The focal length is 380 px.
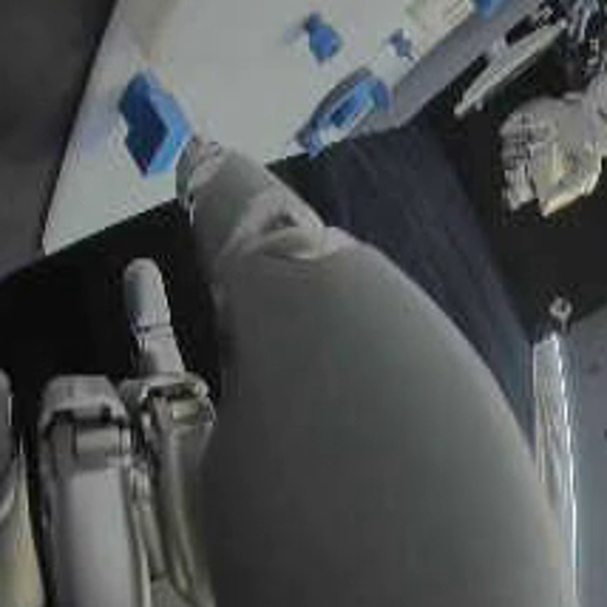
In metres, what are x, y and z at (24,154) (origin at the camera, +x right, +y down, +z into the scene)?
(-0.097, -0.045, 0.108)

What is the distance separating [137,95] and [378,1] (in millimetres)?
135

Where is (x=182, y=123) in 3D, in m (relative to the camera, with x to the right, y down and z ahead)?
(-0.042, -0.053, 0.129)

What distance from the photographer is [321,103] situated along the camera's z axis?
0.968ft

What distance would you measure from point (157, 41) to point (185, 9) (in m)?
0.01

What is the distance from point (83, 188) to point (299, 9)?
11.1 centimetres

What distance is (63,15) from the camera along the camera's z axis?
0.264 ft

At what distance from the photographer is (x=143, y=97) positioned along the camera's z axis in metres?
0.12

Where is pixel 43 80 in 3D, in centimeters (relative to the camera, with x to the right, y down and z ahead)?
(-7.7, -5.7, 9.2)

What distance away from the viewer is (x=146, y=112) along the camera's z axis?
123mm

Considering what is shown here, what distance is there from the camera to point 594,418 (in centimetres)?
204.3

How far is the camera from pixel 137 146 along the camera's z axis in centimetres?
12.9

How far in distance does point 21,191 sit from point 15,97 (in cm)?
4.4

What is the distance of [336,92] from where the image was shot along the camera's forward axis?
0.935 ft

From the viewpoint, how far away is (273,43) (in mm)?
147

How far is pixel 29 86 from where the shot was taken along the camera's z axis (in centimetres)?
8.9

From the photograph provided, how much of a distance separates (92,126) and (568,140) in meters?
0.49
